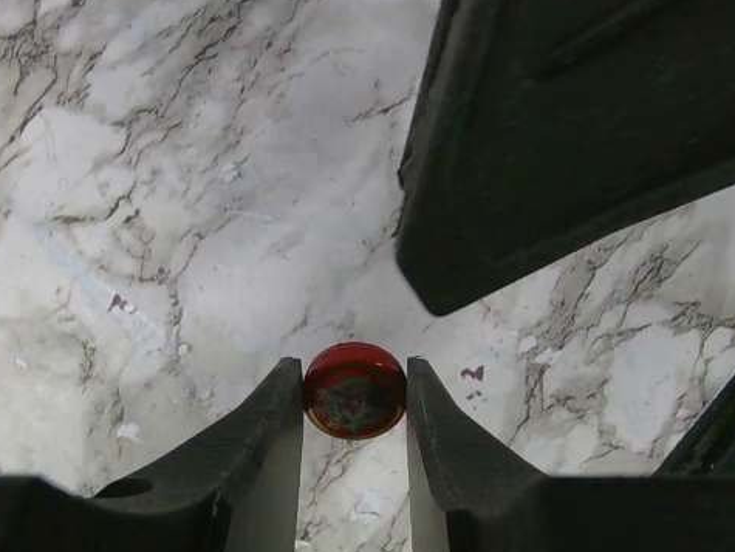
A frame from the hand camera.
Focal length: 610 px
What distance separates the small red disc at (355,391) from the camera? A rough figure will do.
14 centimeters
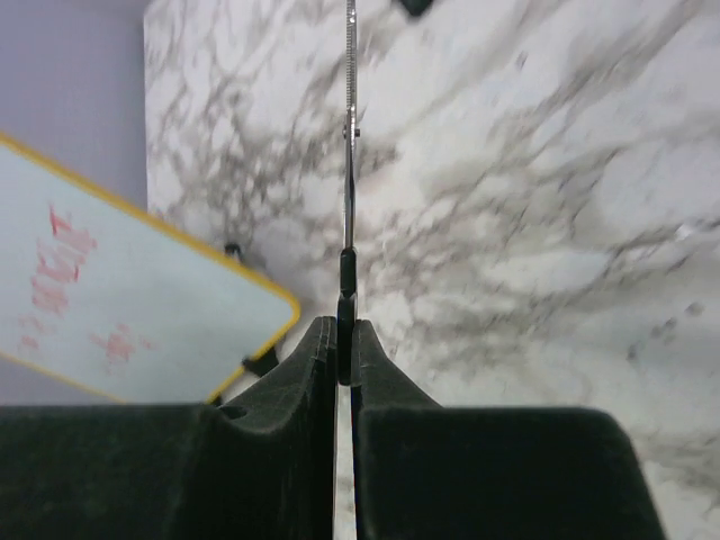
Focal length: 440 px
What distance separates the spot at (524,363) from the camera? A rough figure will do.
27 centimeters
